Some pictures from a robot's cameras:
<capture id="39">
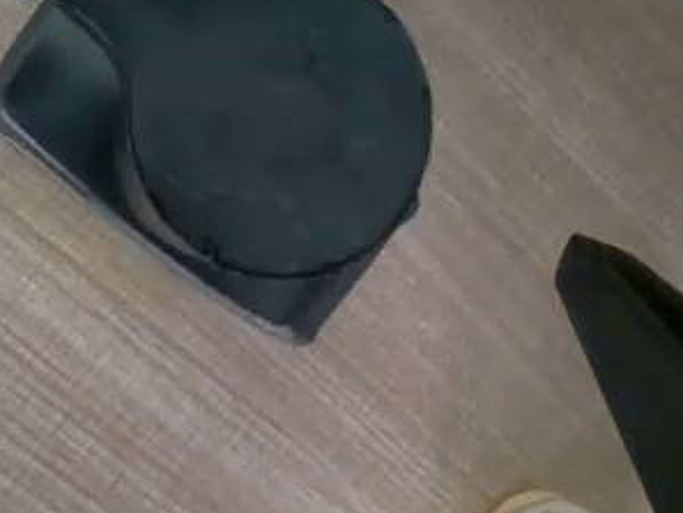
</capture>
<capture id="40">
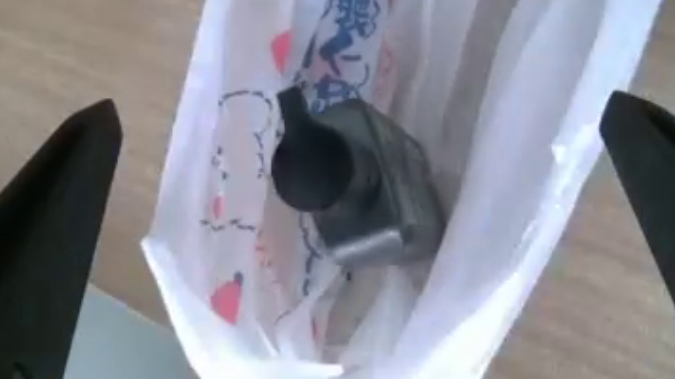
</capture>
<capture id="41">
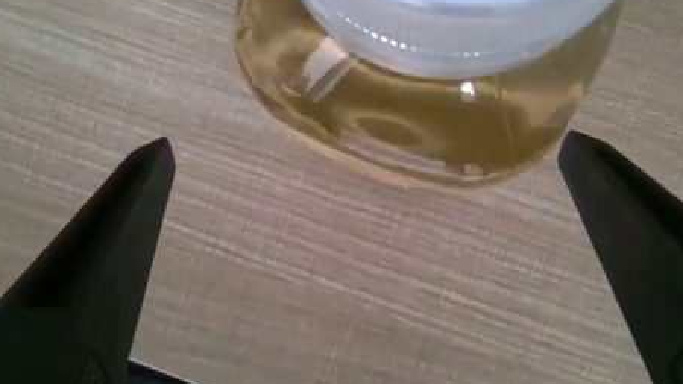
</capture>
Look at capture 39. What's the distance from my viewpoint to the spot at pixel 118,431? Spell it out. Twenty centimetres.
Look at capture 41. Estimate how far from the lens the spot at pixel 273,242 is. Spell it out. Twenty-two centimetres.
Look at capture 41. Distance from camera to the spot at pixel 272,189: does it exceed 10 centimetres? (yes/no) Yes.
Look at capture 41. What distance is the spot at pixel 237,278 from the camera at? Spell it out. Twenty-two centimetres.
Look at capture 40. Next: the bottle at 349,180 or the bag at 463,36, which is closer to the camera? The bottle.
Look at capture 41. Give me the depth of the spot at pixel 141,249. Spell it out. Ten centimetres.
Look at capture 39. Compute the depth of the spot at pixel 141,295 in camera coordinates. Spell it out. Twenty centimetres.
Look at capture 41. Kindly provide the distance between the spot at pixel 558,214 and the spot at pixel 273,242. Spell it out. Twelve centimetres.
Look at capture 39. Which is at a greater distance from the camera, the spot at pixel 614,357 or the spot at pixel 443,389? The spot at pixel 443,389.
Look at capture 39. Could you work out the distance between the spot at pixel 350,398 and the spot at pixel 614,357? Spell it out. Twelve centimetres.
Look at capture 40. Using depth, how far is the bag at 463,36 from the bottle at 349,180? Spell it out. Fourteen centimetres.
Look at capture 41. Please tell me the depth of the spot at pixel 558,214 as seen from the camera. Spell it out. Twenty-one centimetres.
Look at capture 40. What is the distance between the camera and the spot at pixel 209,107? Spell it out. Twenty-nine centimetres.
